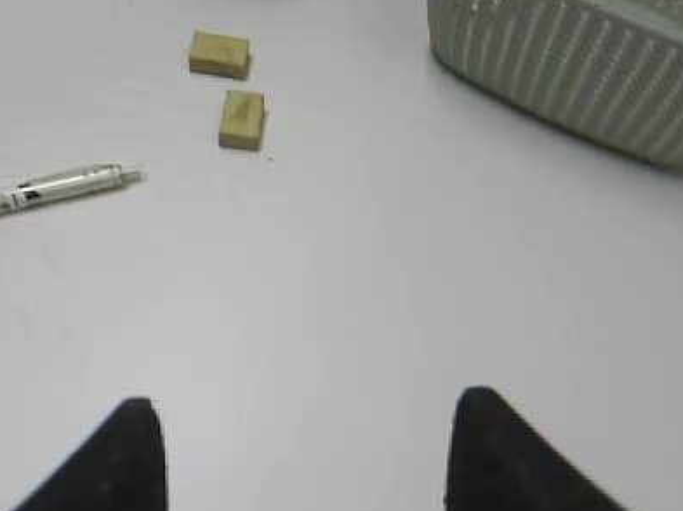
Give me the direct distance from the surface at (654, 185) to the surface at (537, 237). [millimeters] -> 81 millimetres.
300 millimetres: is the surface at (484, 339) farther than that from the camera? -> Yes.
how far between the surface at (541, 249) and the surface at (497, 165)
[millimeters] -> 56 millimetres.
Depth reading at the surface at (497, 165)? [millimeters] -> 471 millimetres.
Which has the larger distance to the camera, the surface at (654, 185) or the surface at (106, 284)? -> The surface at (654, 185).
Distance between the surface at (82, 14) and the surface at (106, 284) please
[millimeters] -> 183 millimetres.
